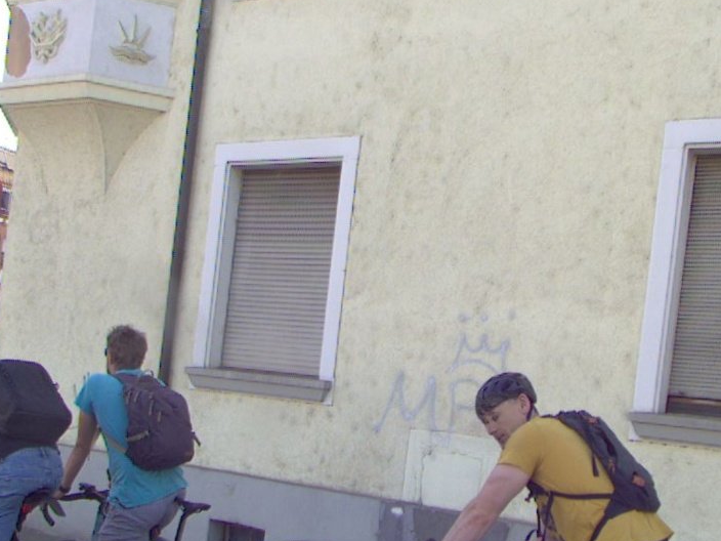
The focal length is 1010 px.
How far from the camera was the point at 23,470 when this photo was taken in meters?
4.28

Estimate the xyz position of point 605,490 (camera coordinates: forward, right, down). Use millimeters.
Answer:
(3510, 878, 747)

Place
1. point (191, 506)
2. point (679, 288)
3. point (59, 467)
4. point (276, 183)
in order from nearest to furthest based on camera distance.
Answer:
point (59, 467), point (191, 506), point (679, 288), point (276, 183)

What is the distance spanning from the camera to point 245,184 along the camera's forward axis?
361 inches

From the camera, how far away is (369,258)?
813 cm

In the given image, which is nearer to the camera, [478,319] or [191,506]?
[191,506]

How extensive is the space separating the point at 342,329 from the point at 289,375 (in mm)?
723

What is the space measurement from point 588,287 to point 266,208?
124 inches

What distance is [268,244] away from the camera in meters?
8.93

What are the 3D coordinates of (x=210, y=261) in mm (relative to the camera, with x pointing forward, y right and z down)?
(9025, -1311, -60)

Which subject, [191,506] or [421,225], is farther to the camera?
[421,225]

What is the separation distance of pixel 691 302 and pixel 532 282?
112 centimetres

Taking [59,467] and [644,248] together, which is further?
[644,248]

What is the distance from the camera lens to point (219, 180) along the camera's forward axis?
9.12 meters

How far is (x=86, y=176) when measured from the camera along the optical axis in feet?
32.9

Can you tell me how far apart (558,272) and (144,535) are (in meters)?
3.60

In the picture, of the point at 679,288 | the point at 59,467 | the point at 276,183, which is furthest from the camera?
the point at 276,183

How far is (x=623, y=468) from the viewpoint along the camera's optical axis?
3.51 m

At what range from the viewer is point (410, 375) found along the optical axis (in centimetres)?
774

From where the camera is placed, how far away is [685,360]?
22.3ft

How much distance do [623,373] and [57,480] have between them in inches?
156

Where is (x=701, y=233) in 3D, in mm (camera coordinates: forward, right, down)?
(6864, 2302, -235)

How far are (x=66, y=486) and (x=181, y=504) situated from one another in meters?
0.67
